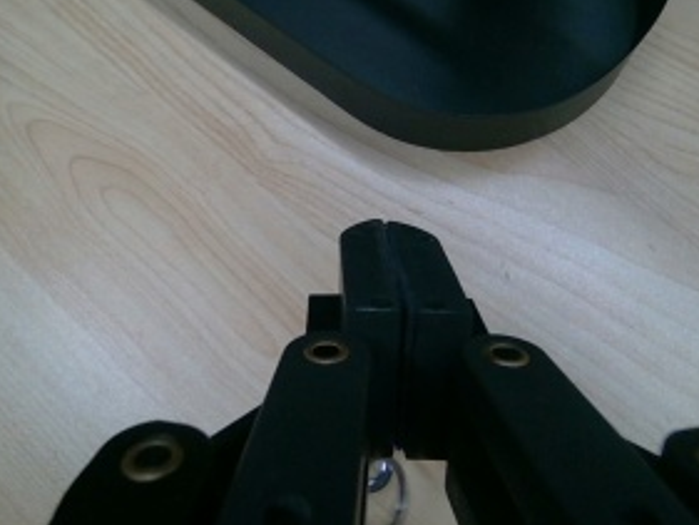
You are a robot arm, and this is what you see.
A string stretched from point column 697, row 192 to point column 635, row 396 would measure 8 centimetres.
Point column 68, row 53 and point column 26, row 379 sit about 15 centimetres from each other.
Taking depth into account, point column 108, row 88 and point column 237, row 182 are 8 centimetres apart.
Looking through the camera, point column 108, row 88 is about 24 centimetres away.
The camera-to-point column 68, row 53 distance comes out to 24 centimetres.
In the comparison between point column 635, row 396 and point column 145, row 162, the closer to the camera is point column 635, row 396.
